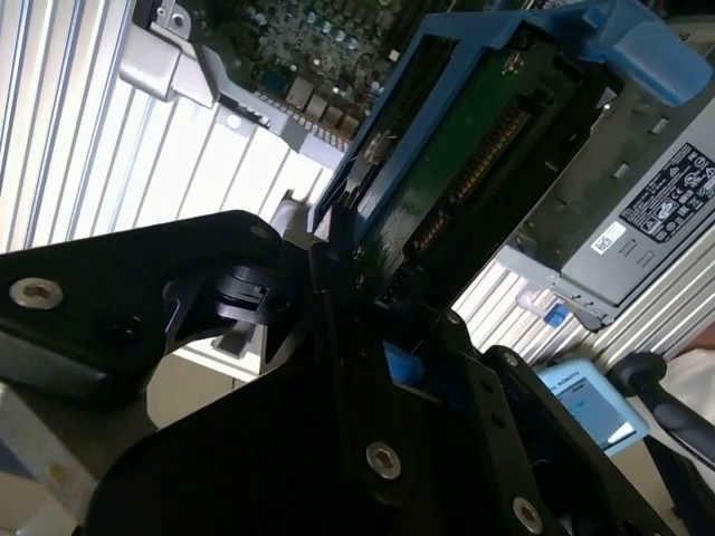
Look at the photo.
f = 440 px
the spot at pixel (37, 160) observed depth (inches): 18.7
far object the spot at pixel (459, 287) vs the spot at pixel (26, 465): spot at pixel (459, 287)
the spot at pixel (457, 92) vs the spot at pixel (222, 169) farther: spot at pixel (222, 169)
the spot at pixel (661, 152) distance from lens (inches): 12.1
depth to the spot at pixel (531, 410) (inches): 4.2
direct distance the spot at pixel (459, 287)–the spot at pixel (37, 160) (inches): 20.9
